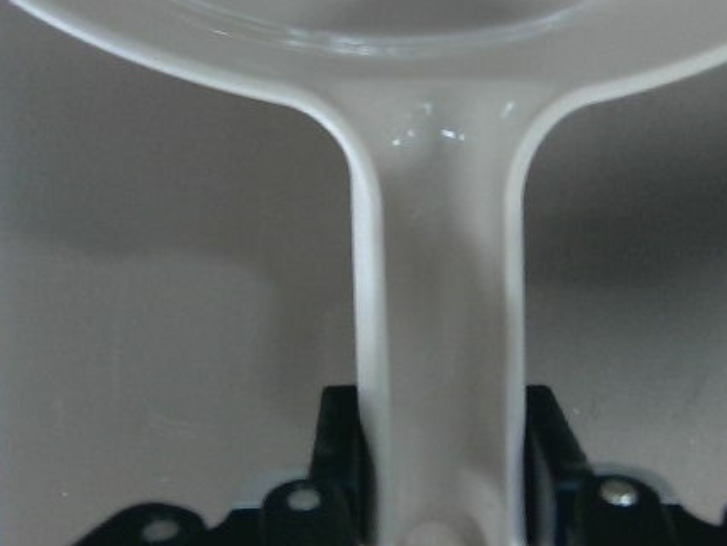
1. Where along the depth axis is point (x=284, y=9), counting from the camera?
18.7cm
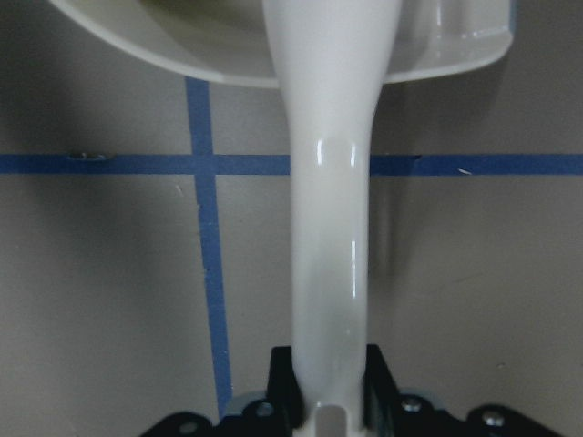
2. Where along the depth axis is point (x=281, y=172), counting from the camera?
19.6cm
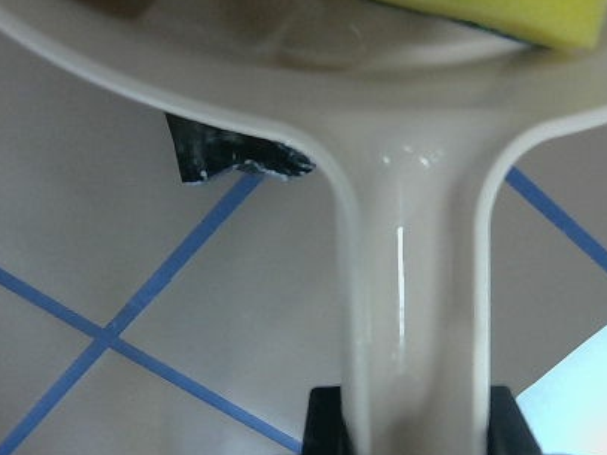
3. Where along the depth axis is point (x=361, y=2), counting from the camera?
19.1cm
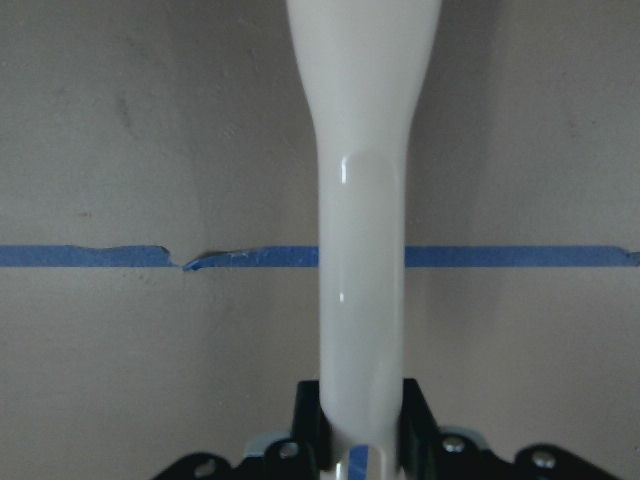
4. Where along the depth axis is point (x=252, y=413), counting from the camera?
22.8cm
